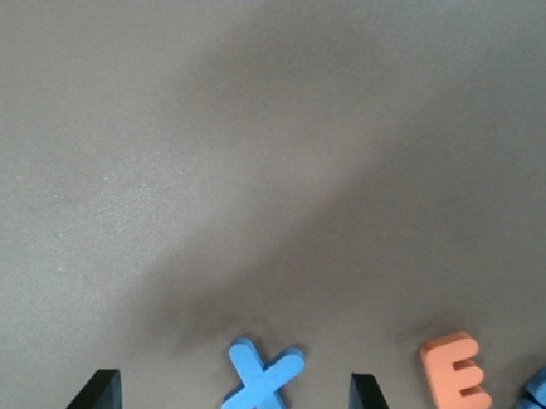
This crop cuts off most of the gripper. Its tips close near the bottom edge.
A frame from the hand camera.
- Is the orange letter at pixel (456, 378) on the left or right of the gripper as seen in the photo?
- It's right for the orange letter at pixel (456, 378).
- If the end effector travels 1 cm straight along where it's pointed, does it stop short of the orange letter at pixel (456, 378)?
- yep
